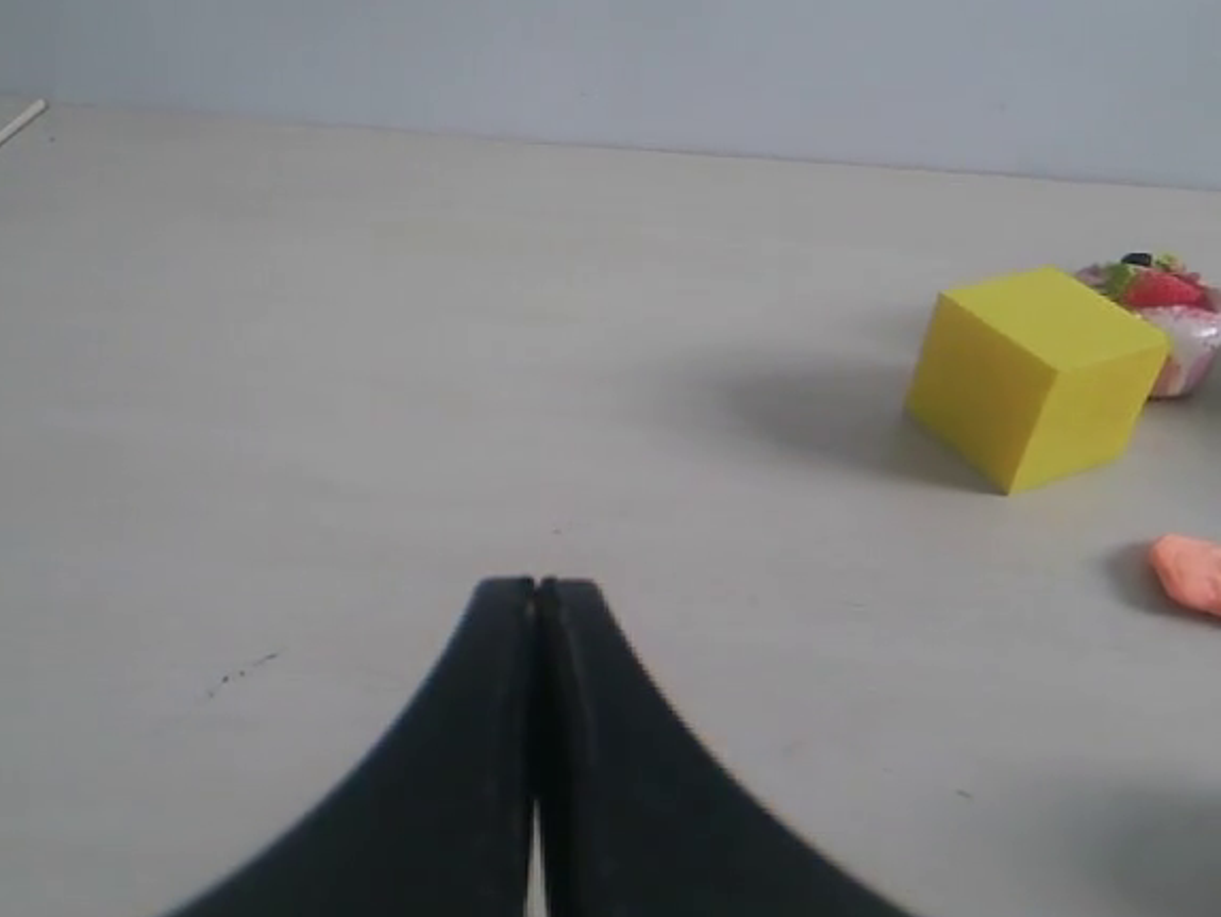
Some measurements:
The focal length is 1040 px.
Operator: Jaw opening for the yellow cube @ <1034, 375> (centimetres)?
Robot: about 8.7 centimetres
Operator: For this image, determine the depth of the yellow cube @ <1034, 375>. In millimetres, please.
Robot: about 377 millimetres
